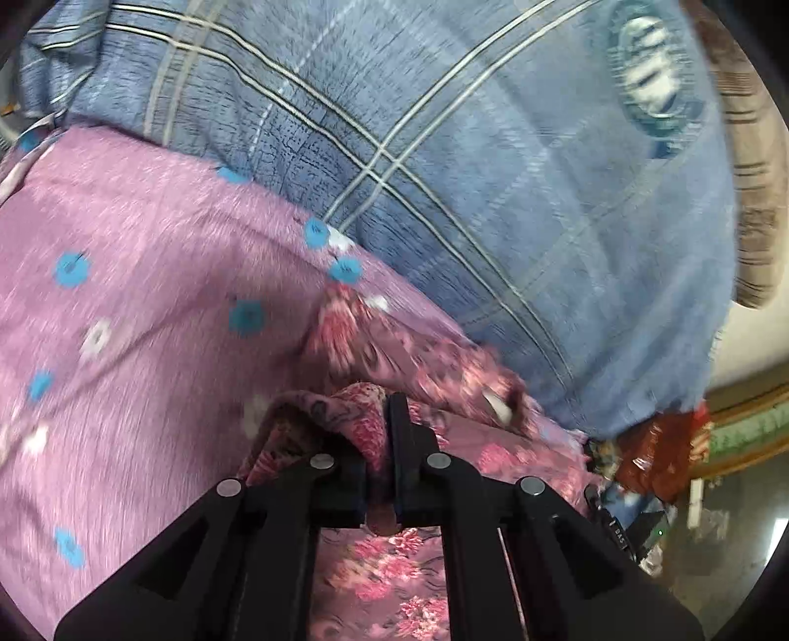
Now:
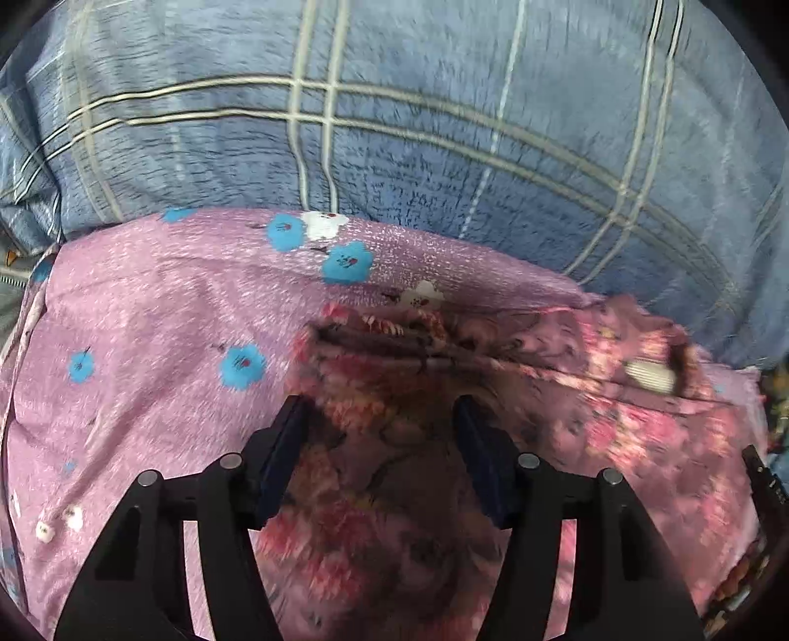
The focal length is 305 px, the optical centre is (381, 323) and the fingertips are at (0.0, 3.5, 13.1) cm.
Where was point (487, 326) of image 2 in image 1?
[410, 337]
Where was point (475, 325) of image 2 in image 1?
[403, 333]
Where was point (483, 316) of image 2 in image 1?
[408, 331]
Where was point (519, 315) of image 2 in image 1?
[426, 338]
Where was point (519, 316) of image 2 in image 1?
[426, 338]
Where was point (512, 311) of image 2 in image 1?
[421, 334]
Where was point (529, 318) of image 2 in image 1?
[434, 340]
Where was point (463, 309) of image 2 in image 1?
[398, 321]
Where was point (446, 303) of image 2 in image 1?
[389, 316]
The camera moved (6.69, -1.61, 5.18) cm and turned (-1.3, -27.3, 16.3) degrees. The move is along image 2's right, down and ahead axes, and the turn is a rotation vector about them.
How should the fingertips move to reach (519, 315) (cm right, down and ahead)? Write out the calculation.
Same point in image 1: (426, 338)
Lens distortion: too large to triangulate
Depth: about 13.9 cm
Right of the camera: about 6.8 cm
Down from the camera: about -0.4 cm
Offset = (right, down, depth) - fingertips = (6.8, -0.4, 13.9) - (0.0, 3.5, 13.1) = (6.8, -3.9, 0.8) cm
Would closing now pinch that exact spot? no
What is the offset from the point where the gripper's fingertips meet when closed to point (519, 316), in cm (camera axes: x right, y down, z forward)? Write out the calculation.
Same point in image 1: (426, 338)
Lens distortion: too large to triangulate
Depth: about 13.9 cm
Right of the camera: about 6.8 cm
Down from the camera: about -0.3 cm
Offset = (right, down, depth) - fingertips = (6.8, -0.3, 13.9) - (0.0, 3.5, 13.1) = (6.8, -3.8, 0.8) cm
Would closing now pinch that exact spot? no
